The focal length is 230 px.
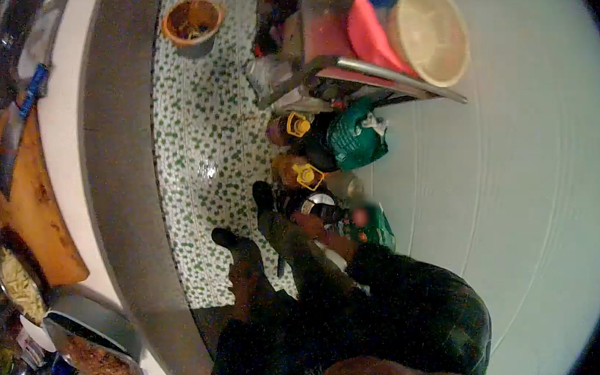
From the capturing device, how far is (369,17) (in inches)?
14.73

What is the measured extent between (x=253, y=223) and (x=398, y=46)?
3.387 feet

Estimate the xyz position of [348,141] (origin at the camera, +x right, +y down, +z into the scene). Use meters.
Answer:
(0.224, -0.206, 1.003)

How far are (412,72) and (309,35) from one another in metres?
0.562

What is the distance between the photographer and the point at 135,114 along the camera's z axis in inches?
30.71

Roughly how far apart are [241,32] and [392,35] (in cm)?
92.9

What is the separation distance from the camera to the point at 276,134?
113.1 cm

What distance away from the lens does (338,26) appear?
2.316 ft

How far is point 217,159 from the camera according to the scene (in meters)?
1.064

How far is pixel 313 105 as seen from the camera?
92.4 cm

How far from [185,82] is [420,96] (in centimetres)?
104.3

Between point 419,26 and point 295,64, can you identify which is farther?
point 295,64

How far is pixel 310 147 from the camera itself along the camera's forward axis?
1.101m

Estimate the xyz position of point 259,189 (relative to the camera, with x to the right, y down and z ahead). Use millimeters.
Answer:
(-213, 9, 1179)

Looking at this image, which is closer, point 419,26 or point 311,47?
point 419,26

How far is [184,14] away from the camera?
0.732 m

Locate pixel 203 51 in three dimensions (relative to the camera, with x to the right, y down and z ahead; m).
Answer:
(-0.475, -0.683, 0.910)

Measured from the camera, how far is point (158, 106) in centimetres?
88.0

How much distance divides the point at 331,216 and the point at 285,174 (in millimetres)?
315

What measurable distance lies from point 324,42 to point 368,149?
1.624 ft
